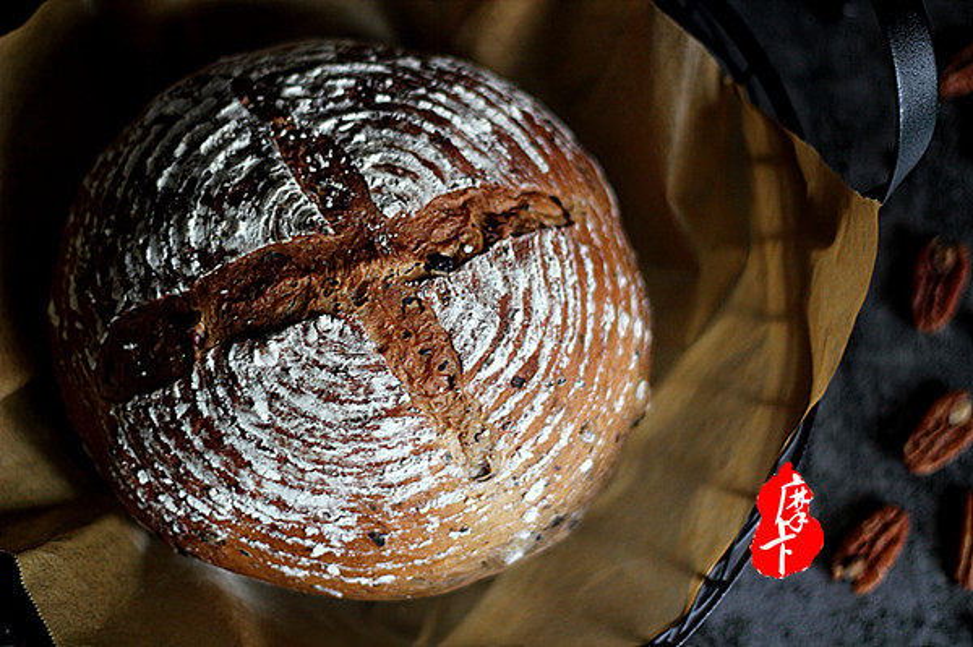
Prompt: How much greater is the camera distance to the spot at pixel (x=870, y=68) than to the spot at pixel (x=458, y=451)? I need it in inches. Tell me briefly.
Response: Estimated 5 inches.

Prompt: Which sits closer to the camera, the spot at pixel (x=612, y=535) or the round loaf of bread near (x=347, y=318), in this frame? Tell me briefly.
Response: Going with the round loaf of bread near (x=347, y=318).

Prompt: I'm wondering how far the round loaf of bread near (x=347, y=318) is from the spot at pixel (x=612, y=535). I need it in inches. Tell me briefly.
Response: 6 inches or so.

